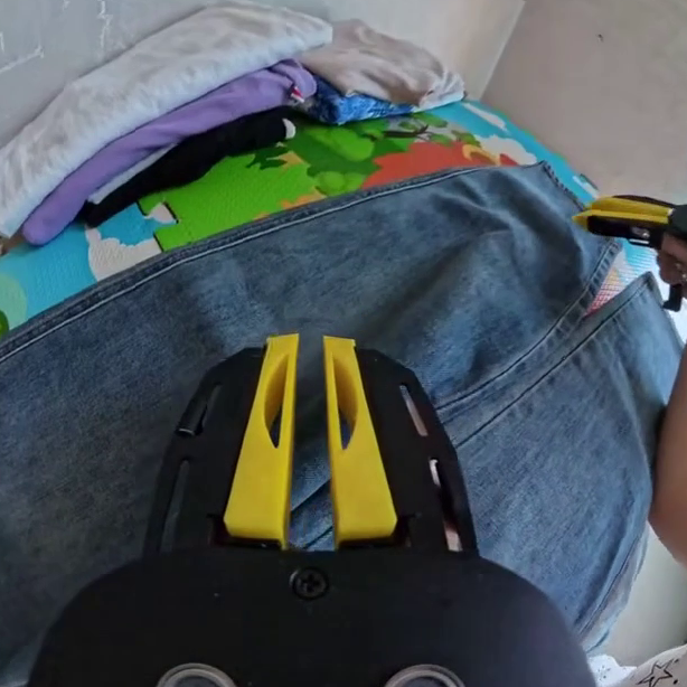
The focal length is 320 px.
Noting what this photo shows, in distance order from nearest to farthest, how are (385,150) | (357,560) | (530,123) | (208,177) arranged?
(357,560) < (208,177) < (385,150) < (530,123)

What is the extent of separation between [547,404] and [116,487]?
39.5 centimetres

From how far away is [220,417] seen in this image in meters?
0.083

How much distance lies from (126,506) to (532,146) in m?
0.898

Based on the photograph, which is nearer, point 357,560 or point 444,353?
point 357,560

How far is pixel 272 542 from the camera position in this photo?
60mm

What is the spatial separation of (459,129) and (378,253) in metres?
0.433

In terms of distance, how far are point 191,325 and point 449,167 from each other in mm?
445

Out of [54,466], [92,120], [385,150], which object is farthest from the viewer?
[385,150]

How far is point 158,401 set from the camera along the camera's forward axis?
229mm

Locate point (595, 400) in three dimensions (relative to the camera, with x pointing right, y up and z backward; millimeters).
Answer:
(289, -65, -295)

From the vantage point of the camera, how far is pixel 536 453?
0.259 metres

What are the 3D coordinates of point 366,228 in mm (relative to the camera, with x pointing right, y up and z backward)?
(27, 129, -345)

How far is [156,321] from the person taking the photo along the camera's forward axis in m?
0.257

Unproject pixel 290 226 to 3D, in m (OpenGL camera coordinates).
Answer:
(-0.057, 0.127, -0.327)

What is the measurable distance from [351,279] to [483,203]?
0.824ft

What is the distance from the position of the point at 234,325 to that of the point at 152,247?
14.6 cm

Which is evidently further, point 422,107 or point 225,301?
point 422,107

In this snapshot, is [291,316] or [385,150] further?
[385,150]

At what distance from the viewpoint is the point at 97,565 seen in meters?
0.161

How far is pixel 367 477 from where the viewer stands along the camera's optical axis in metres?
0.073

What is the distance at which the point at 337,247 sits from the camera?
12.79 inches

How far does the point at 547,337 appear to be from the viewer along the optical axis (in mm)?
308
